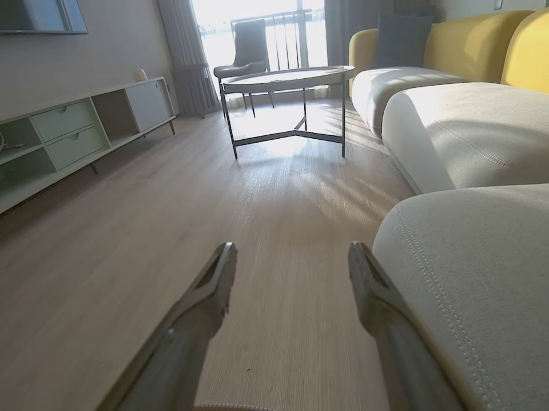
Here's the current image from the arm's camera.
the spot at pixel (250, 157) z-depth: 181.5 cm
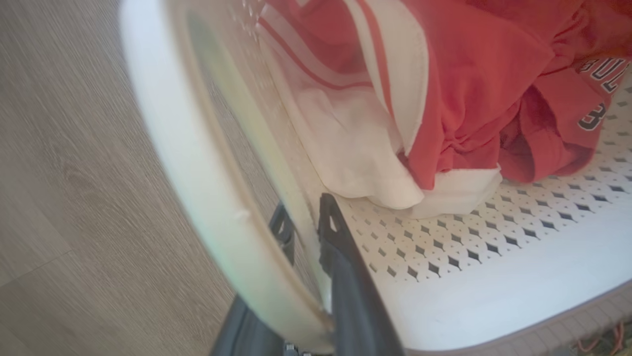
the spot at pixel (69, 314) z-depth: 34.5 cm
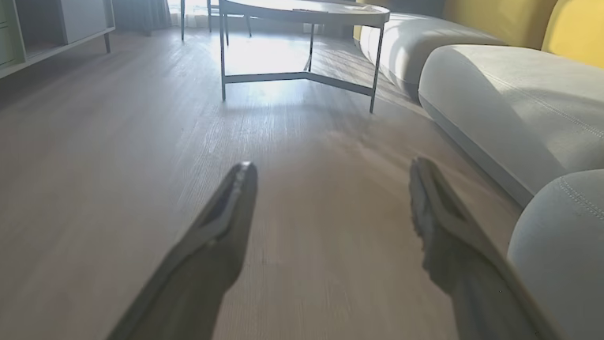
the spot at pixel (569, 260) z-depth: 56.0 cm
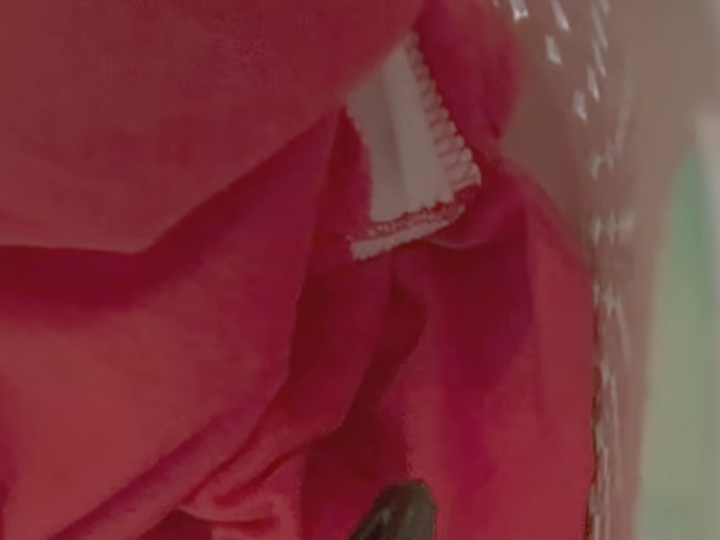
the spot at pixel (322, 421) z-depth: 15.2 cm
